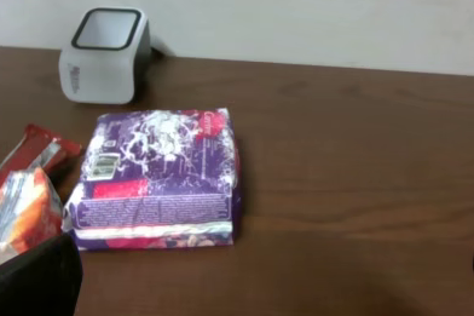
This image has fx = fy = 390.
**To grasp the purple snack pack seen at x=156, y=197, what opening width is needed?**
111 mm

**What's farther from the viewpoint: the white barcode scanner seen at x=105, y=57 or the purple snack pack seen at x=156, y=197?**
the white barcode scanner

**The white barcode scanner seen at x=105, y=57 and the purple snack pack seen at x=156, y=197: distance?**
249 mm

